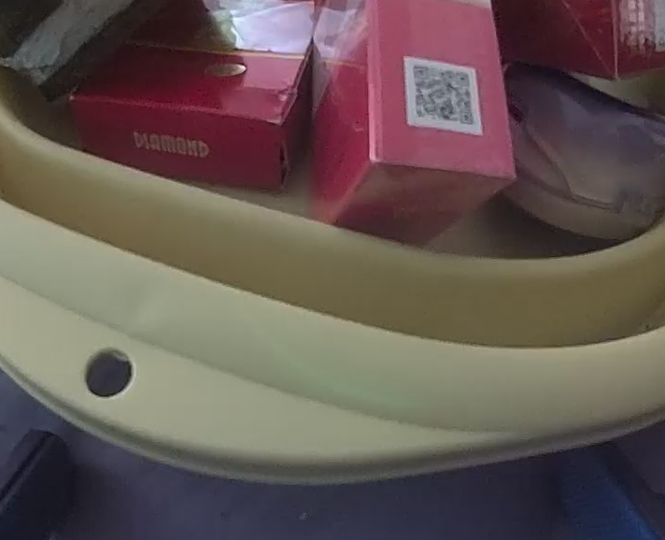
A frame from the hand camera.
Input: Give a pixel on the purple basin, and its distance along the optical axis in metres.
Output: Purple basin not found
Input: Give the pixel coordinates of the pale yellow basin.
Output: 412,393
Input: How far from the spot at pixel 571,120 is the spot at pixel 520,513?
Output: 0.081 m
